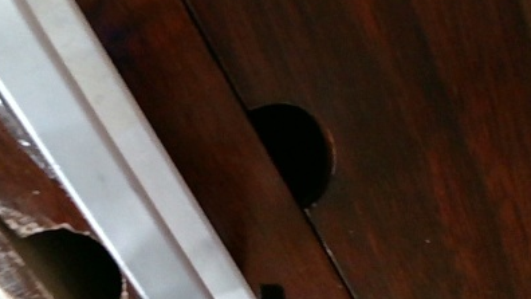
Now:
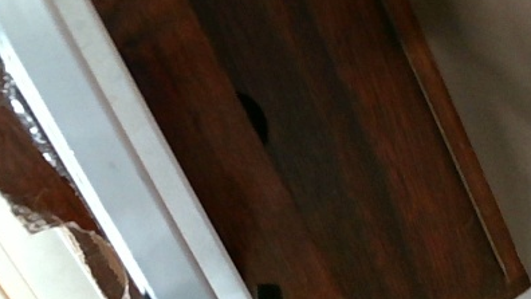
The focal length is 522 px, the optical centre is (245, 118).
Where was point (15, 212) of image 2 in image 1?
moved
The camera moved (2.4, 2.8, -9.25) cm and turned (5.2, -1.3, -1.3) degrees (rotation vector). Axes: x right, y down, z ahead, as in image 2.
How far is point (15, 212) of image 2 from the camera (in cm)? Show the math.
In image 1: it moved, so can't triangulate
Estimated depth ≈ 16.8 cm
